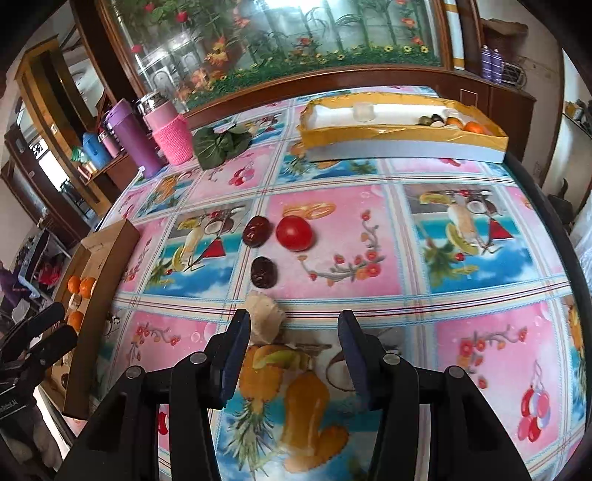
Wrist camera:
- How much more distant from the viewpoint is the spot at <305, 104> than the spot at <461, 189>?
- about 22.2 centimeters
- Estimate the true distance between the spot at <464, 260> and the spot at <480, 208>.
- about 7.5 centimeters
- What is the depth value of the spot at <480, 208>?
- about 16.8 centimeters
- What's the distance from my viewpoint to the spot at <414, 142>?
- about 21.7 centimeters
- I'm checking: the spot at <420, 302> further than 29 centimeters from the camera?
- nope
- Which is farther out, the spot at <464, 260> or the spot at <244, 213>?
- the spot at <244, 213>
